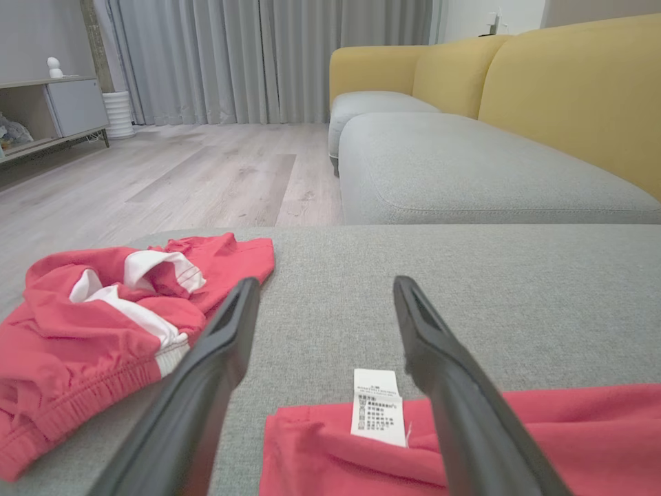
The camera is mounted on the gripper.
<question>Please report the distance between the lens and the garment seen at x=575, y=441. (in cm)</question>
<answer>15 centimeters.</answer>
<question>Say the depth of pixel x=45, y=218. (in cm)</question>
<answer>139 centimeters.</answer>
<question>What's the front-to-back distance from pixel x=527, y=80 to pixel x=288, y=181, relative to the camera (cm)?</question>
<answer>65 centimeters.</answer>
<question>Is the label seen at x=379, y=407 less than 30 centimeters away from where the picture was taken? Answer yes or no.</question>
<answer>Yes.</answer>
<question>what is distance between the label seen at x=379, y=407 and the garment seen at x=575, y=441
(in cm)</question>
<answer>9 centimeters.</answer>
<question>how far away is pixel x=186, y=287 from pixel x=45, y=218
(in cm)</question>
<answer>159 centimeters.</answer>
